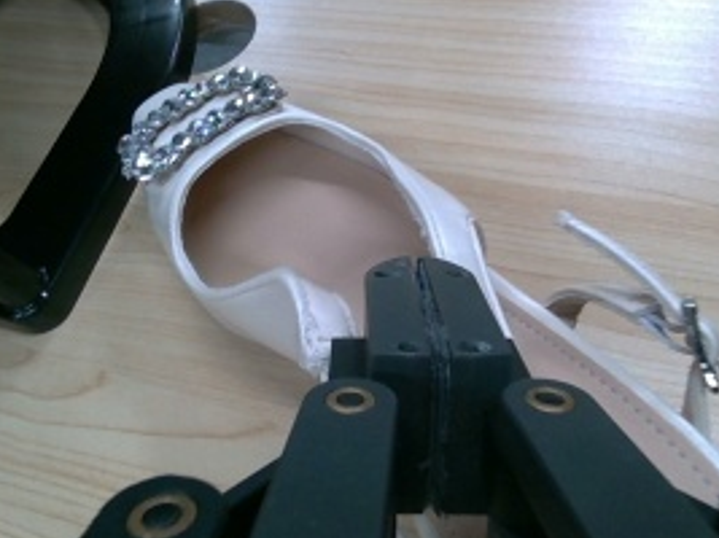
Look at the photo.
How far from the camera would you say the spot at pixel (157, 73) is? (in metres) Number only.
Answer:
0.256
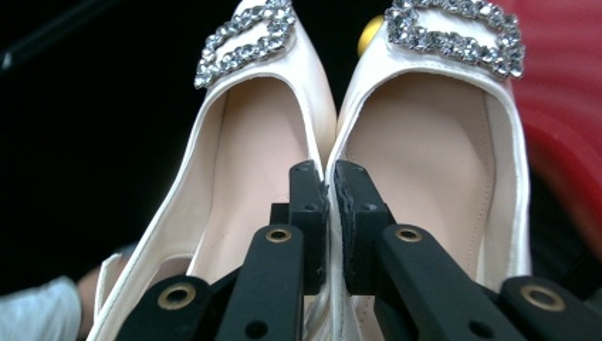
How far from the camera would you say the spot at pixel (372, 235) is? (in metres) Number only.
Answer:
0.078
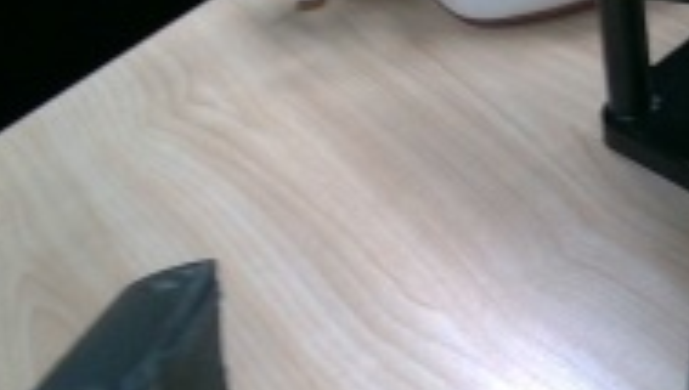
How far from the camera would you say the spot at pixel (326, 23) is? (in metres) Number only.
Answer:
0.452
